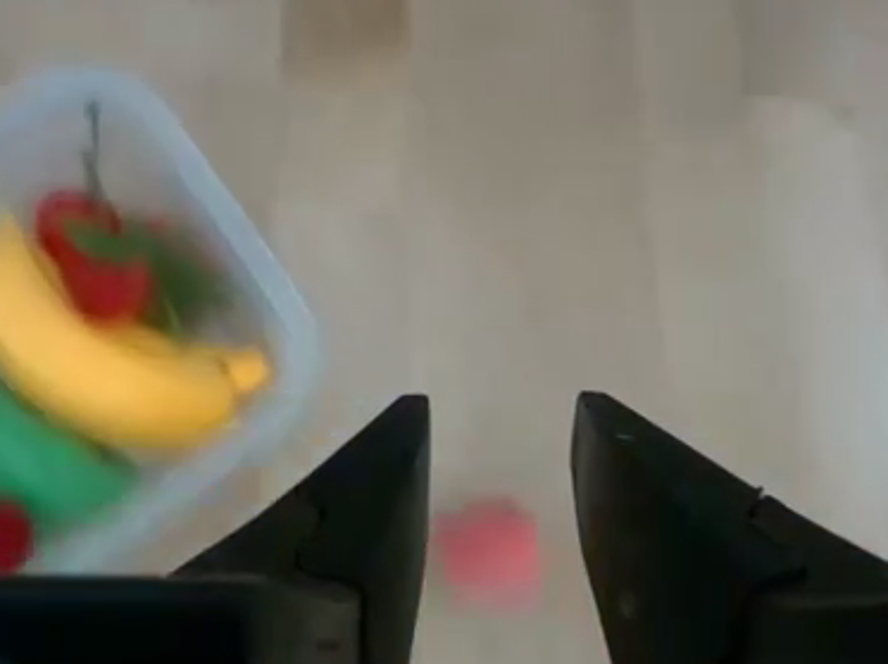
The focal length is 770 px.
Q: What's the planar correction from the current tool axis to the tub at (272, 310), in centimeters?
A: left 6.4cm, down 3.8cm
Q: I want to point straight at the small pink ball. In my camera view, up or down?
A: down
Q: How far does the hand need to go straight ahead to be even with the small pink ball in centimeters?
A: around 9.2cm
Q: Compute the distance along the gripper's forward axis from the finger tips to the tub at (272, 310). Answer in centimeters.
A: around 14.4cm
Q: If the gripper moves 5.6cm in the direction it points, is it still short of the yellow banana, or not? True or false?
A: true
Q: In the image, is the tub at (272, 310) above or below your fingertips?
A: above
